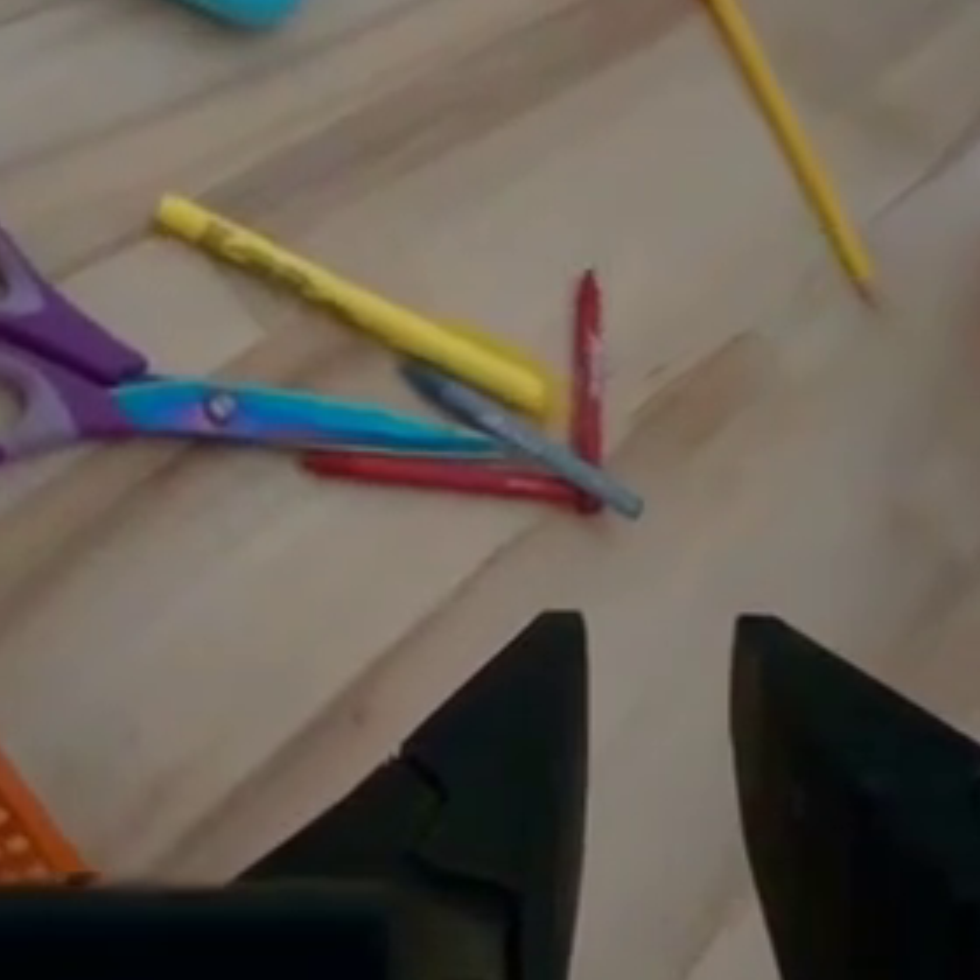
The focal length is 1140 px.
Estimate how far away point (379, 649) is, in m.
0.327
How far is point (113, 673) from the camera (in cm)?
28.9
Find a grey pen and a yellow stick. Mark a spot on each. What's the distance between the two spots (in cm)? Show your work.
Grey pen: at (446, 393), depth: about 35.3 cm
Yellow stick: at (386, 320), depth: about 34.5 cm
Offset across the image: about 2.8 cm
Depth offset = 35.3 - 34.5 = 0.8 cm
Total distance = sqrt(offset across the image^2 + depth offset^2) = sqrt(2.8^2 + 0.8^2) = 2.9 cm
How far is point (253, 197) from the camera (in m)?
0.342
